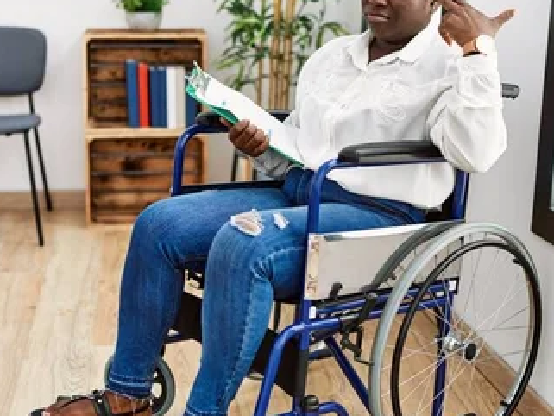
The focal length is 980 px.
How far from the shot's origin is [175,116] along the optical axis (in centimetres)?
380

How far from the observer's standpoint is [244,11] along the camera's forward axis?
139 inches

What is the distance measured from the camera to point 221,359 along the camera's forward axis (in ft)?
5.99

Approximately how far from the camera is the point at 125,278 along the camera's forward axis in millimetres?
2031

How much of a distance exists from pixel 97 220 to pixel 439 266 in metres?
2.27

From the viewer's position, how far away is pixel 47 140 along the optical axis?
4.09m

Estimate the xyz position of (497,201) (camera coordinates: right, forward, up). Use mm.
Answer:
(559, 2536, 18)

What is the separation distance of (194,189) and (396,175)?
0.50 meters

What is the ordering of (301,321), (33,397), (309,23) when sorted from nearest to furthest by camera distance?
(301,321), (33,397), (309,23)

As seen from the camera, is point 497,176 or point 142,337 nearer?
point 142,337

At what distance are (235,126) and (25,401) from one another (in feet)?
2.98

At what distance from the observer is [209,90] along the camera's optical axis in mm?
1971

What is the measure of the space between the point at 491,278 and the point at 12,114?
2.10m

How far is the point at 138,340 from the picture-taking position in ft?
6.60

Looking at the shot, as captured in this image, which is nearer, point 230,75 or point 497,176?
point 497,176

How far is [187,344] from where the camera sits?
2734 millimetres

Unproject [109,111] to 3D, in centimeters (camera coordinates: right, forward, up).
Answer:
(-67, 387, 38)

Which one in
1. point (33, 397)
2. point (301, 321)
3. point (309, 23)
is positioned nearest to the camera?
point (301, 321)

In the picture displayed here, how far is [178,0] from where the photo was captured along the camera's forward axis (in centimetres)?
401

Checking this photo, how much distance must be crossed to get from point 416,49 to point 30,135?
2.46m

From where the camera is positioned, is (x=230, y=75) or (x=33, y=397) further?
(x=230, y=75)

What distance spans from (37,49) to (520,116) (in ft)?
7.04

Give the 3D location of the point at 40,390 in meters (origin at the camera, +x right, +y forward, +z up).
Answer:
(-0.59, 2.42, -0.45)
